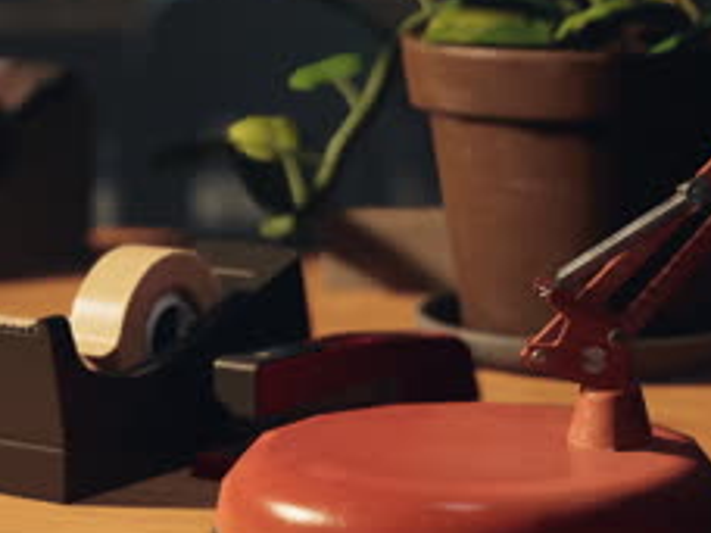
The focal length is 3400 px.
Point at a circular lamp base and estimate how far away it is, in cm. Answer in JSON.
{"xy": [472, 503], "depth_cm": 125.3}
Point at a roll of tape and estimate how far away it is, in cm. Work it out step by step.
Position in the image: (138, 303)
Edge pixels: (76, 344), (207, 266)
Size in the image = √((207 - 76)² + (344 - 266)²) = 152 px
Real size ≈ 6.3 cm
Distance from the camera = focal length · real size / size in the image = 3400 · 6.3 / 152 = 140.9 cm
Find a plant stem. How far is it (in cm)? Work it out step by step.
Position in the image: (363, 104)
Edge pixels: (316, 191), (438, 1)
Size in the image = √((438 - 316)² + (191 - 1)²) = 226 px
Real size ≈ 11.4 cm
Distance from the camera = focal length · real size / size in the image = 3400 · 11.4 / 226 = 171.5 cm
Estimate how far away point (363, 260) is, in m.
1.758
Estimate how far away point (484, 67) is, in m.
1.565
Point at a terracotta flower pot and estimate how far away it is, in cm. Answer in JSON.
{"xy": [572, 157], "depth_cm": 157.4}
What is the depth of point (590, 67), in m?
1.553
